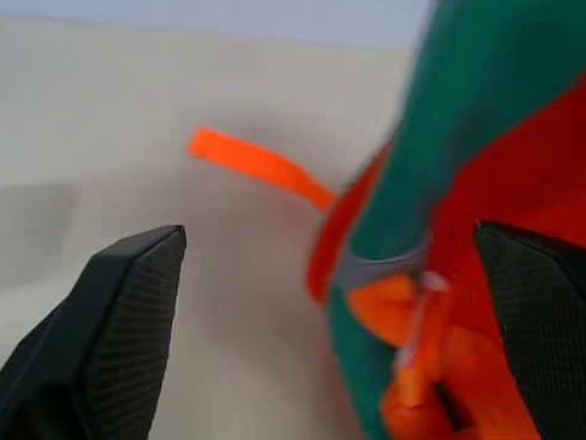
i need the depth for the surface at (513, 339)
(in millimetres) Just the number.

88

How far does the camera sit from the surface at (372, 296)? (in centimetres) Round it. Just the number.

15

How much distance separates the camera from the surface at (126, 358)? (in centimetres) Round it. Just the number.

7

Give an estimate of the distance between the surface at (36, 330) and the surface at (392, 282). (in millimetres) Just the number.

100

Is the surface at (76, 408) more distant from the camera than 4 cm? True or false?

True

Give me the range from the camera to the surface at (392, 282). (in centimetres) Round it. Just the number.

14

